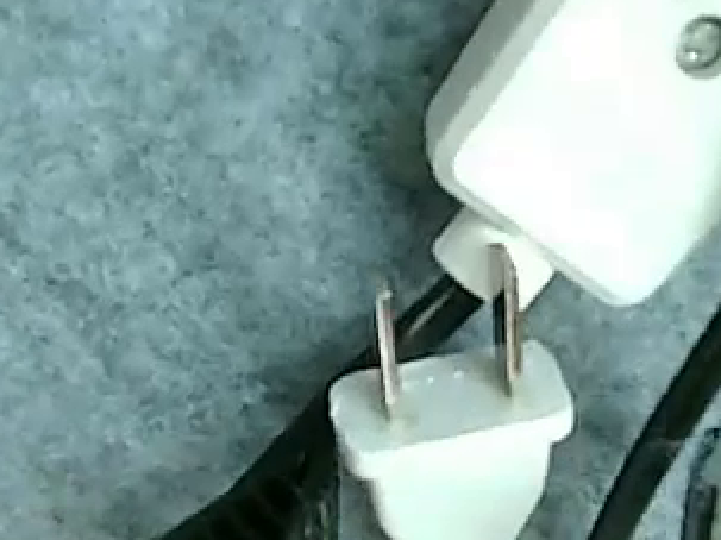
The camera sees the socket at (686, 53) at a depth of ninety-seven millimetres.
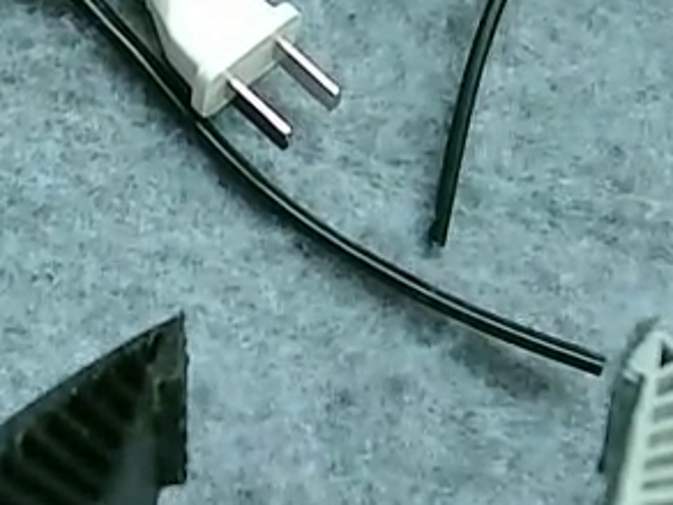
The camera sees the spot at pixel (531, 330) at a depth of one hundred eighty-eight millimetres.
